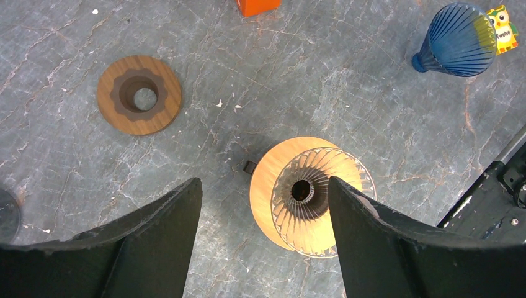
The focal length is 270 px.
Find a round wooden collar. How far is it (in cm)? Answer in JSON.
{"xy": [136, 72], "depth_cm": 32.9}
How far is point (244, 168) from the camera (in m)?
0.363
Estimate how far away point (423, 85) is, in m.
0.411
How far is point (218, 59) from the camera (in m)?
0.371
